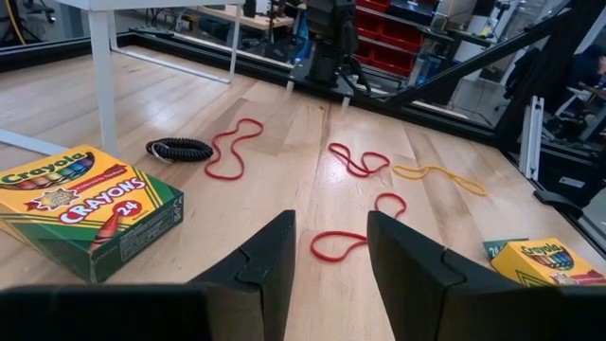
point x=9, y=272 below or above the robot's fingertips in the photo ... below
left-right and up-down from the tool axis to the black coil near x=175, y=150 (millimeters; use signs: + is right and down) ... [-134, 23]
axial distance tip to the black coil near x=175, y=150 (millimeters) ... 183
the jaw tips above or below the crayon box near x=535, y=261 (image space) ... above
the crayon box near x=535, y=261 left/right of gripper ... right
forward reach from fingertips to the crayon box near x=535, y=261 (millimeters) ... 117
